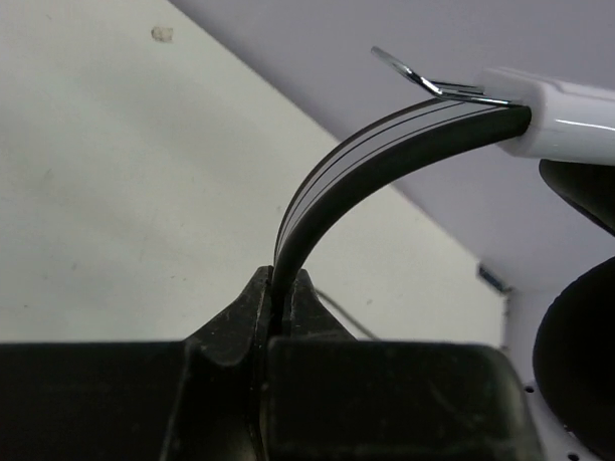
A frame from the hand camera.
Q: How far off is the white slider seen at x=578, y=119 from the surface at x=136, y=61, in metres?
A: ~0.484 metres
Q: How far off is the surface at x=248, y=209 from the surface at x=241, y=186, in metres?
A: ~0.031 metres
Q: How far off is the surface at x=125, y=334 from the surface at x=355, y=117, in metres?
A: ~0.430 metres
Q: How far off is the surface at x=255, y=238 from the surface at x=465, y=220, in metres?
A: ~0.430 metres
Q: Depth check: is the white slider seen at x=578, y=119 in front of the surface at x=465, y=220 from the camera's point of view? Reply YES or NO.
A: YES
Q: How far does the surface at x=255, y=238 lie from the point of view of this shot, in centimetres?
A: Roughly 50.5 centimetres from the viewpoint.
